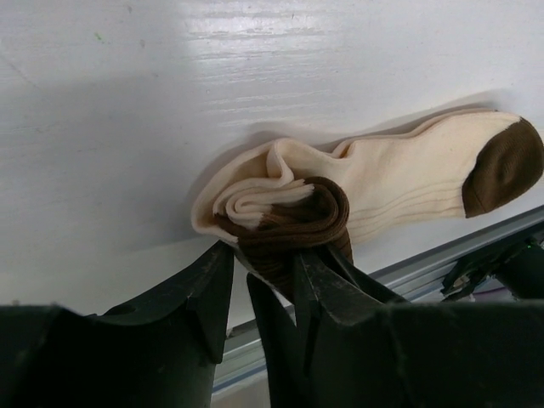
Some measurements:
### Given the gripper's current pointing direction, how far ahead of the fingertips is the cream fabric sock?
4.1 centimetres

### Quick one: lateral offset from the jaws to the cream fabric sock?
right by 7.2 centimetres

